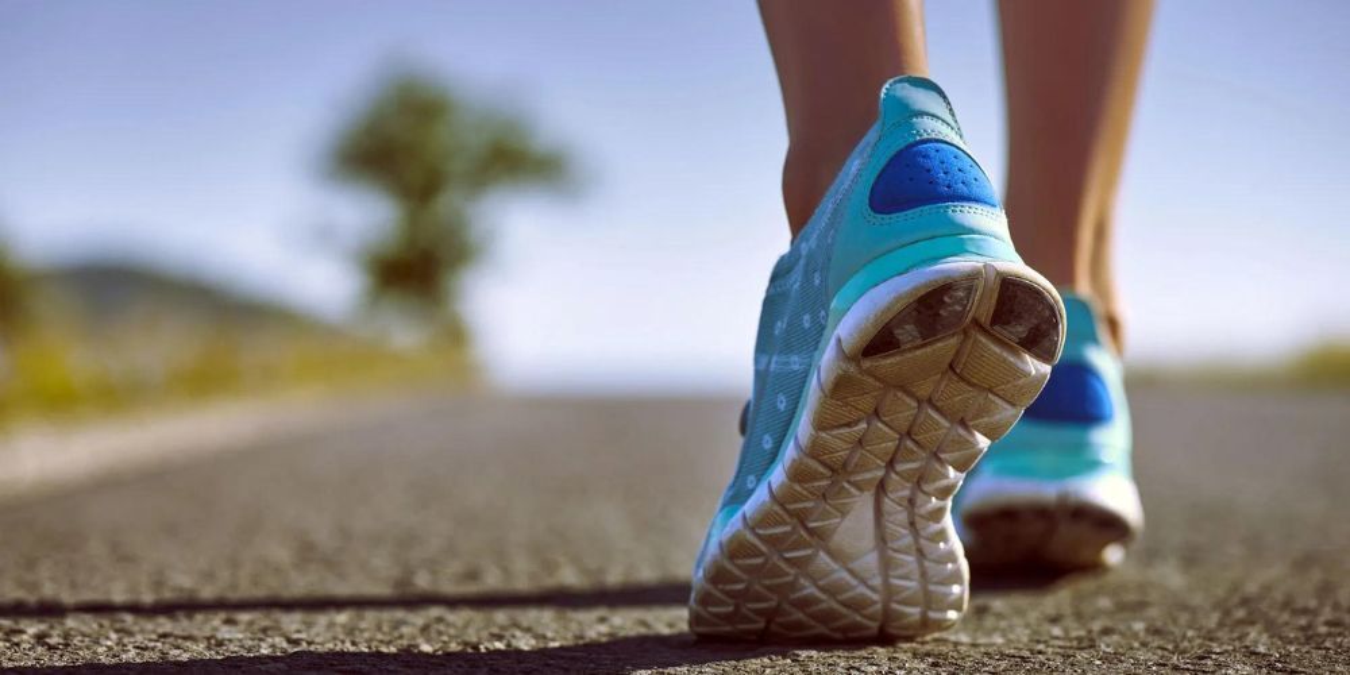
> Which is further off, the blue heel panel seen at (929, 178) or pixel (1002, 465)?
Pixel (1002, 465), by depth.
> Please compute the straight-line distance between the teal sneaker seen at (876, 393) and pixel (1002, 465). Roughly is fine.
approx 10 in
> If you measured from the camera, how much farther would pixel (818, 161) be than pixel (880, 288)? Roughly is fine.
Close to 4 in.
> what's the real distance pixel (818, 161) to the blue heel panel seen at (929, 178)
Roughly is fine.
Approximately 3 in.
